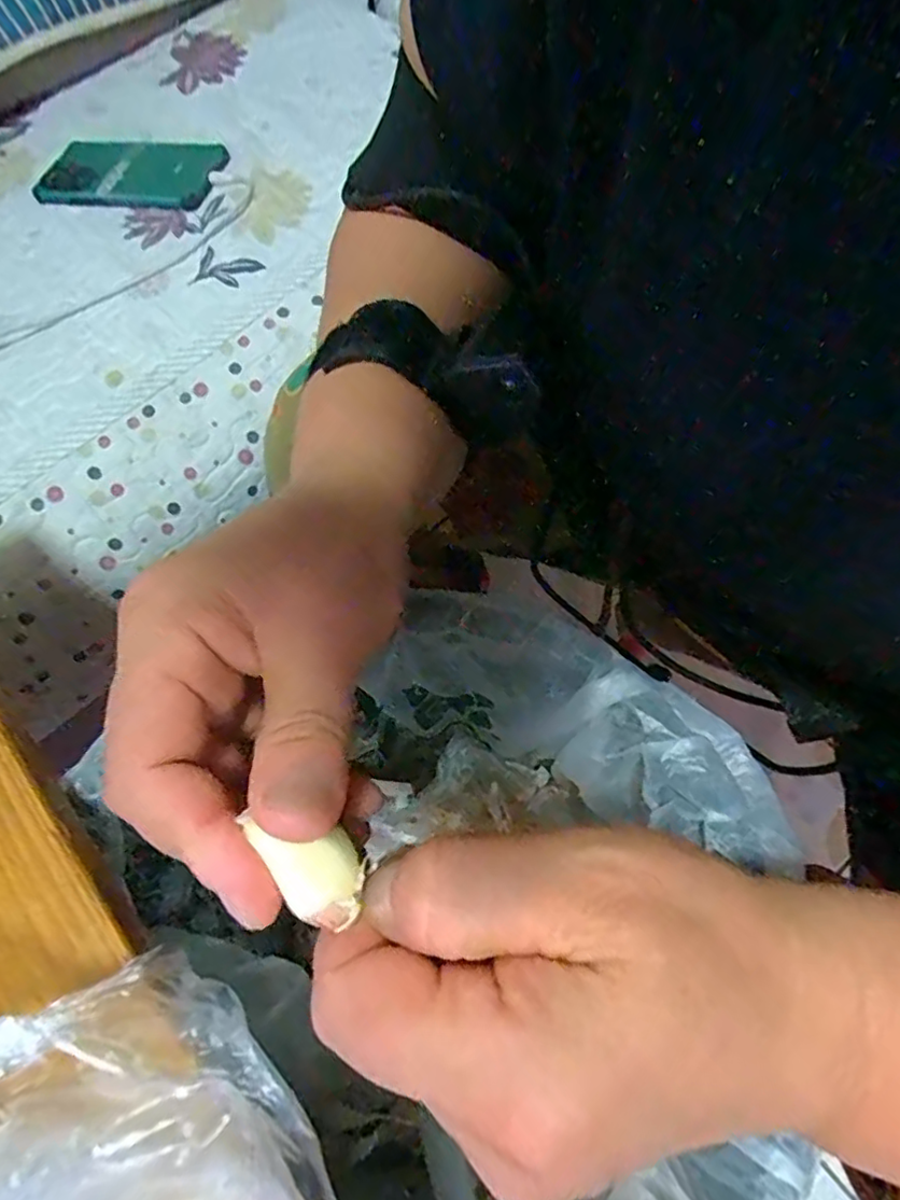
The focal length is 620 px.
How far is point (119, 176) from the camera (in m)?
0.52
